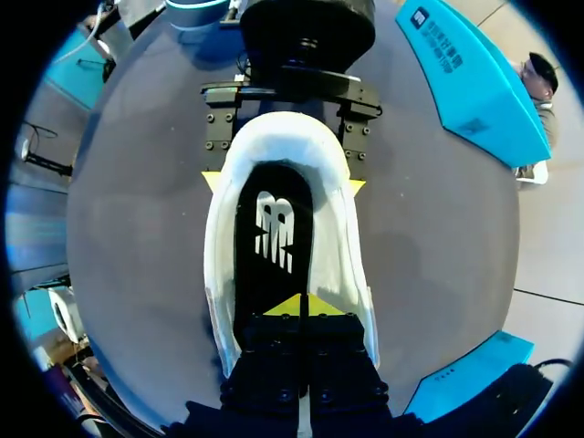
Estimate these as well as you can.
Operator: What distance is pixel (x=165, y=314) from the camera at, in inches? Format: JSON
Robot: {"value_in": 6.3}
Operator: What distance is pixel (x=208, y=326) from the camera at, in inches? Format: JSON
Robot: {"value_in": 6.6}
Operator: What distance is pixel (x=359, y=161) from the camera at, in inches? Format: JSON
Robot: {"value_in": 5.3}
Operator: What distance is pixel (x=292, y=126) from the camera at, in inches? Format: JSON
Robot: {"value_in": 2.4}
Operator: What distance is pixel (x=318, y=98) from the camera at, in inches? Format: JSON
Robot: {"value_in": 4.4}
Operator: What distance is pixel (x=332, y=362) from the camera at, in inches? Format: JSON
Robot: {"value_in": 2.4}
